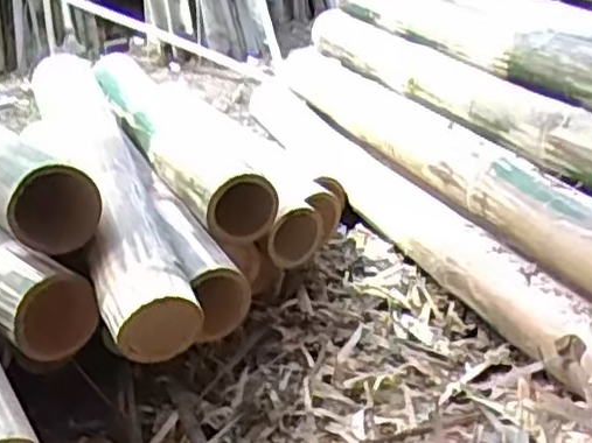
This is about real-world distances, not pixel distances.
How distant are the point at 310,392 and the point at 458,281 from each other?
11.71 inches

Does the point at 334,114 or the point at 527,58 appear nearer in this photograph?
the point at 527,58

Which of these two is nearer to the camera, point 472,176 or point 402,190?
point 472,176

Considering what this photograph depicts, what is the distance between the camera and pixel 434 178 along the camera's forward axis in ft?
4.35

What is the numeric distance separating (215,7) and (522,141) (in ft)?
5.93

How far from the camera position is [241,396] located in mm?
1036

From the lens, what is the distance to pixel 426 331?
1.16 m

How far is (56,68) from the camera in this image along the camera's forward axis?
1224mm

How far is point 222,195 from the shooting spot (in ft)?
3.42

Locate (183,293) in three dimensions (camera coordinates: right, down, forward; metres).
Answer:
(-0.119, 0.076, 0.843)

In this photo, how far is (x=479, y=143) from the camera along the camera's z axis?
1.25m

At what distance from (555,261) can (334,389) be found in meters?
0.35

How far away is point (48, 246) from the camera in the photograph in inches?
34.67

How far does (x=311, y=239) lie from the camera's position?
3.748ft

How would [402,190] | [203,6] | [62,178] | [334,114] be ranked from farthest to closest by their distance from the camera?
[203,6] > [334,114] > [402,190] > [62,178]

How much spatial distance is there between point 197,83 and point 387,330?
4.959 ft

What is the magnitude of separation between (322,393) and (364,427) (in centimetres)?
8.6

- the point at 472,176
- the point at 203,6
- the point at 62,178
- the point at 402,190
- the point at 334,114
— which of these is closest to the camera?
the point at 62,178

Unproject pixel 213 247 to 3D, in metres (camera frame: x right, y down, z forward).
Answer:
(-0.103, 0.033, 0.990)

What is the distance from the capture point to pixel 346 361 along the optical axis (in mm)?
1066

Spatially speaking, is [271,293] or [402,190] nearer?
[271,293]

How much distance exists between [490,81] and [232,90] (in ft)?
3.88

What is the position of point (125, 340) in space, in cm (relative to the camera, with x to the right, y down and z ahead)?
(-17.8, 12.5, 83.6)
